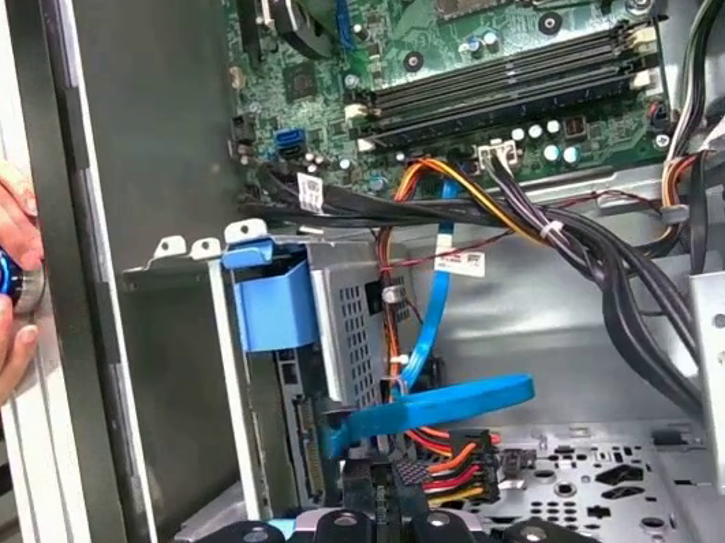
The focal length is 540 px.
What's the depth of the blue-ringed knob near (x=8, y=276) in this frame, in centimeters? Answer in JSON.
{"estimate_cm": 41.3}

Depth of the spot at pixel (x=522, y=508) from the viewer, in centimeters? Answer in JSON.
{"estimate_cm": 24.3}

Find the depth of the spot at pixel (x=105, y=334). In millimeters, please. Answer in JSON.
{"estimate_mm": 206}

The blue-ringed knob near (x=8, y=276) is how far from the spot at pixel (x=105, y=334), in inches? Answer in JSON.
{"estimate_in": 10.8}

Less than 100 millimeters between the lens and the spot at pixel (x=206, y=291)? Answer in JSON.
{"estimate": false}

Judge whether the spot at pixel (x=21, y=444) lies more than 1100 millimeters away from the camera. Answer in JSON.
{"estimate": false}

